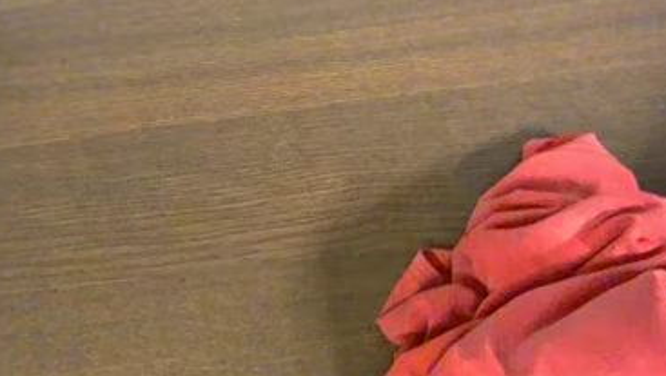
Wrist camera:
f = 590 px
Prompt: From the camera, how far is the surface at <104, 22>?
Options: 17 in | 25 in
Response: 17 in

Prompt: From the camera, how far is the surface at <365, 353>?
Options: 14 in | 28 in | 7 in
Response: 14 in

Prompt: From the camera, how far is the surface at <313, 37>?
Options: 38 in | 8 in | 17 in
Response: 17 in

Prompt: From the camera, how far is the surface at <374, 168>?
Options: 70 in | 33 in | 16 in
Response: 16 in

